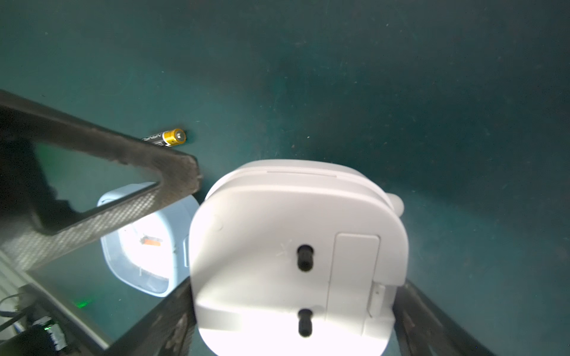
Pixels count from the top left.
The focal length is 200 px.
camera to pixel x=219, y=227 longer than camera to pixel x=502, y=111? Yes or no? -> no
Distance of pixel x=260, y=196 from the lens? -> 0.076 m
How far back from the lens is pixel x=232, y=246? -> 0.081 m
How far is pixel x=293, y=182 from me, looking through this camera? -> 0.079 m
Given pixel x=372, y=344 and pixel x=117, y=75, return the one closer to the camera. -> pixel x=372, y=344
